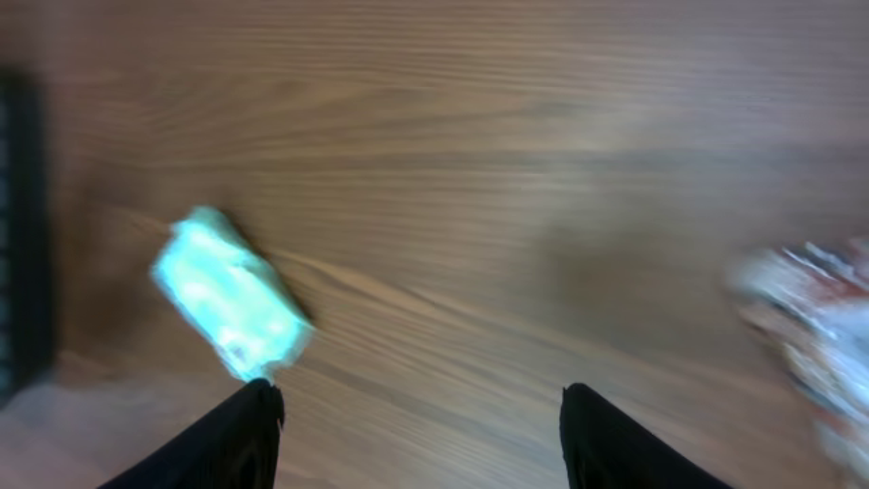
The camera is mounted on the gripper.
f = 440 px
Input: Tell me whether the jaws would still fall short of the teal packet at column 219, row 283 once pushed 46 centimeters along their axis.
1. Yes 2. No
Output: 2
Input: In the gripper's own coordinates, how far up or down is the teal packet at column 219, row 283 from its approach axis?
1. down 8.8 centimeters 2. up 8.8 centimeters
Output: 1
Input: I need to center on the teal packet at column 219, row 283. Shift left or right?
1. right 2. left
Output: 2
